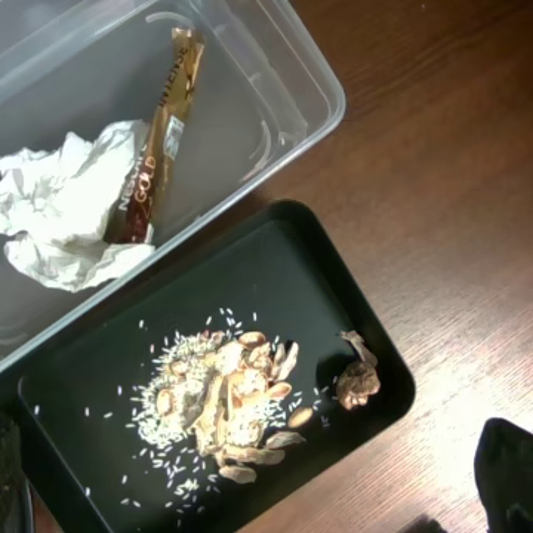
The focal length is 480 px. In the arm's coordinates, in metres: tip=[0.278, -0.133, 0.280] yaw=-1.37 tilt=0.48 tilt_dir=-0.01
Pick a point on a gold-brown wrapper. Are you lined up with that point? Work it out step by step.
Gold-brown wrapper: pixel (151, 176)
Going straight down, the gripper lands at: (206, 324)
Error right in the image ≈ -0.040 m
Error up in the image ≈ 0.107 m
Image right, in the arm's axes = (cos(yaw), sin(yaw)) = (cos(-1.37), sin(-1.37)) = (0.199, -0.980)
Image up, in the arm's axes = (-sin(yaw), cos(yaw)) = (0.980, 0.199)
Move = error right × image right + error up × image up = -0.040 × (0.199, -0.980) + 0.107 × (0.980, 0.199) = (0.097, 0.060) m
Target = tip + move = (0.278, -0.133) + (0.097, 0.060) = (0.375, -0.073) m
Length of the move = √(0.097² + 0.060²) = 0.114 m
Lined up (within 0.02 m)? 0.114 ≥ 0.02, so no
